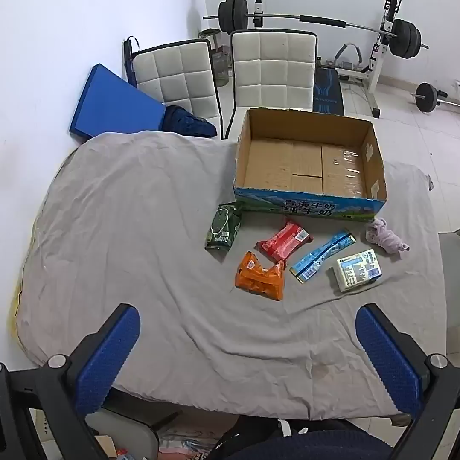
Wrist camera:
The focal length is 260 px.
Query: Moving a pointer leftward across the image, is the white tissue pack reached after the green packet at column 222, row 228?
Result: no
Query: If a card slides sideways across the lens and the white tissue pack is still visible after the orange packet at column 260, row 275 is hidden, which side did the card come from, right or left?
Result: left
Query: Taking max over x of the image's centre point and the lilac cloth at column 386, row 237, which would be picked, the object or the centre?
Result: the object
Query: Would tapping the empty open cardboard box at column 368, row 151 from the right move it closer to the middle of the image?
Result: yes
